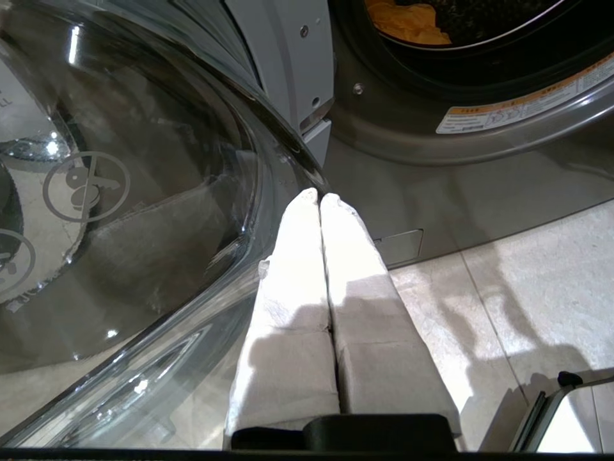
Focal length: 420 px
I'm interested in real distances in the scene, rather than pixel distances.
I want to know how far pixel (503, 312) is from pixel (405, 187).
31.5 centimetres
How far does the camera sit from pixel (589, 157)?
64.0 centimetres
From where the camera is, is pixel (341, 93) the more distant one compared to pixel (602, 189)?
no
